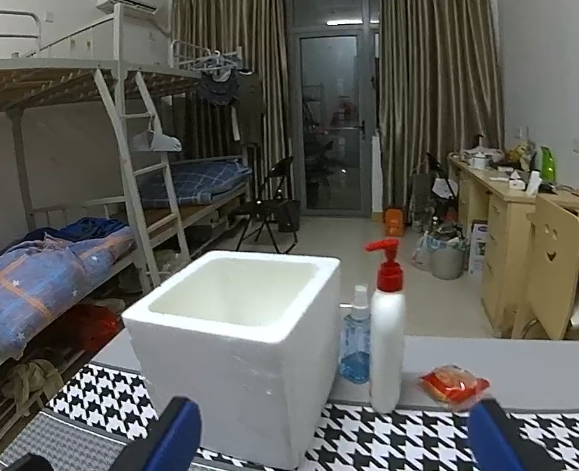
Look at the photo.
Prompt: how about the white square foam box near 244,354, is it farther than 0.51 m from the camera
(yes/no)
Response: No

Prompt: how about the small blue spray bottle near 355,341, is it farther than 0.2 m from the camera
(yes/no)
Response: Yes

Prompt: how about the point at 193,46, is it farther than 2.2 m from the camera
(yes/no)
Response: Yes

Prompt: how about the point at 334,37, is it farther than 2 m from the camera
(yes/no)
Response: Yes

